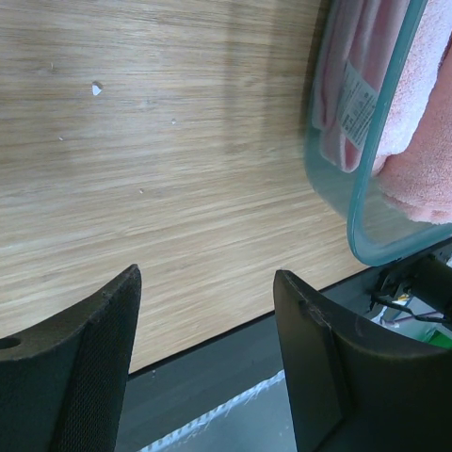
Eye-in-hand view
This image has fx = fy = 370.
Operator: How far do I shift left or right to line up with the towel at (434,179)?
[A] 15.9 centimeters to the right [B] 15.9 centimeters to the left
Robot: A
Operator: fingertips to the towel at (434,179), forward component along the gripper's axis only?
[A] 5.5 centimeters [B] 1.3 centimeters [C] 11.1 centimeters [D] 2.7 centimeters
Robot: C
